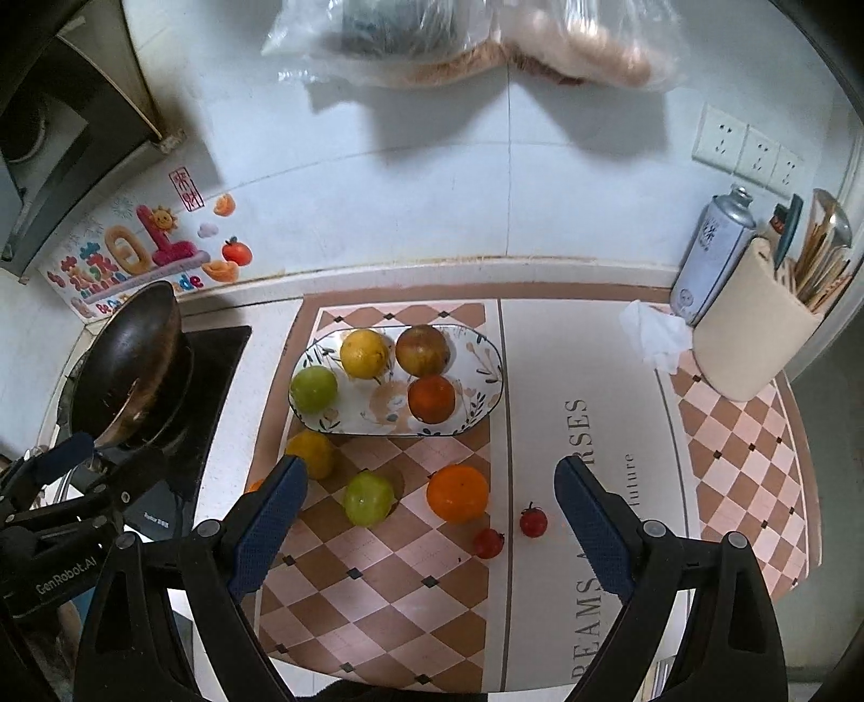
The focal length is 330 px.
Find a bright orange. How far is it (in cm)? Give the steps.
Pixel: (457, 491)
Edges: (426, 493), (488, 493)
Apparent size = 488 - 426 = 62 px
True size ≈ 6.0 cm
Depth = focal length * true size / apparent size = 330 * 6.0 / 62 = 31.9 cm
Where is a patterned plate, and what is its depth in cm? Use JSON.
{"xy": [370, 408], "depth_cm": 40.8}
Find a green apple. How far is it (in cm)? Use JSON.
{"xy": [367, 500], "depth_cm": 30.8}
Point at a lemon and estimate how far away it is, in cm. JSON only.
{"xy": [313, 447], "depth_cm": 34.0}
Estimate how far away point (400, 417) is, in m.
0.396
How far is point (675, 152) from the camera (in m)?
0.277
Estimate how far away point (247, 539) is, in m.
0.067
